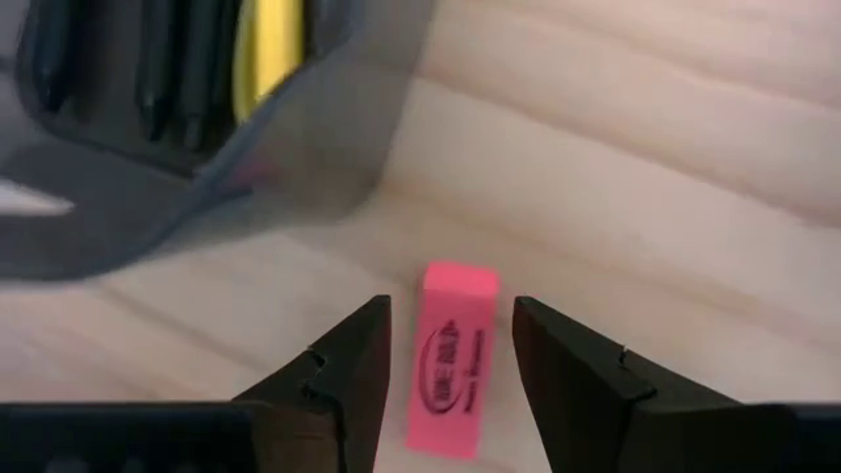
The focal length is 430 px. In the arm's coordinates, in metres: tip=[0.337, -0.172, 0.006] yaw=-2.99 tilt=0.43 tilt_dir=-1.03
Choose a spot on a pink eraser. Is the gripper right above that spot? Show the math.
Pink eraser: at (454, 337)
Where the gripper would land: (457, 312)
Offset right in the picture ≈ -0.001 m
Offset up in the picture ≈ -0.006 m
Picture right, in the arm's axes = (cos(yaw), sin(yaw)) = (cos(-2.99), sin(-2.99)) = (-0.989, -0.151)
Picture up, in the arm's axes = (-sin(yaw), cos(yaw)) = (0.151, -0.989)
Move = offset right × picture right + offset up × picture up = -0.001 × (-0.989, -0.151) + (-0.006) × (0.151, -0.989) = (0.000, 0.006) m
Goal = tip + move = (0.337, -0.172) + (0.000, 0.006) = (0.337, -0.166) m
Distance to move = √(0.000² + 0.006²) = 0.006 m
Lined up (within 0.02 m)? 0.006 < 0.02, so yes
